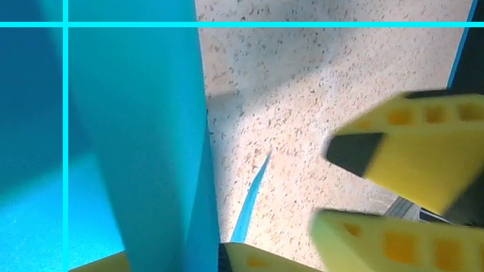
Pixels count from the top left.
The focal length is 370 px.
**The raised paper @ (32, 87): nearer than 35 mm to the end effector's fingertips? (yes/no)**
no

